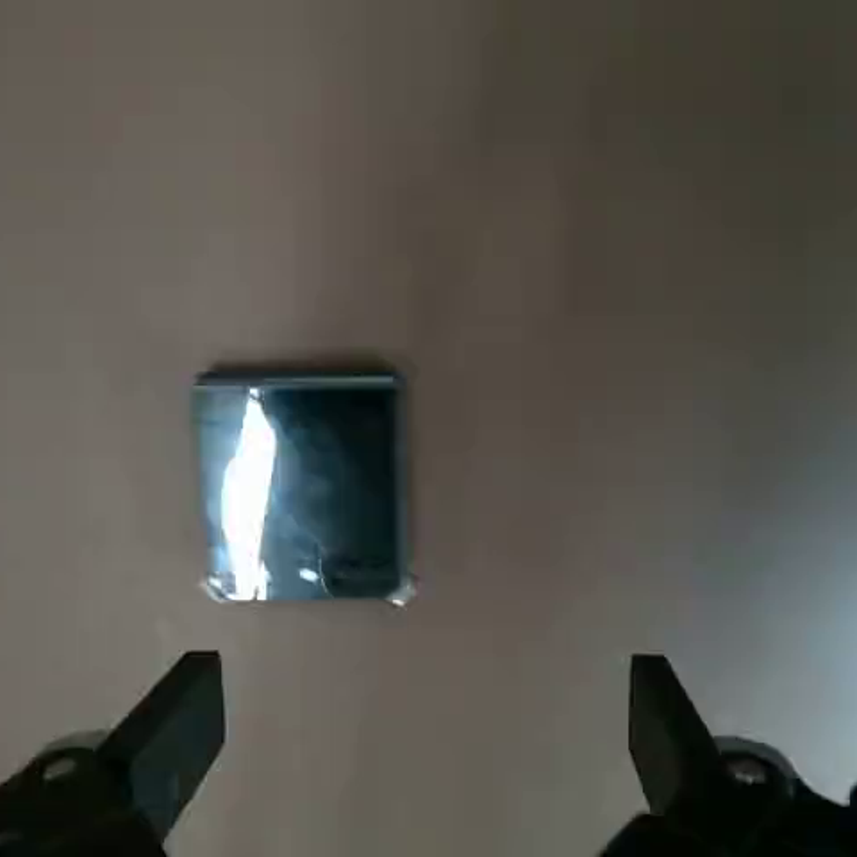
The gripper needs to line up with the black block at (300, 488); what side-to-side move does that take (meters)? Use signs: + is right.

-0.054

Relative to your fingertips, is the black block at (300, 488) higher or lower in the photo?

higher

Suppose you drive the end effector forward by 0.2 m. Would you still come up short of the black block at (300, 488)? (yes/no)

no

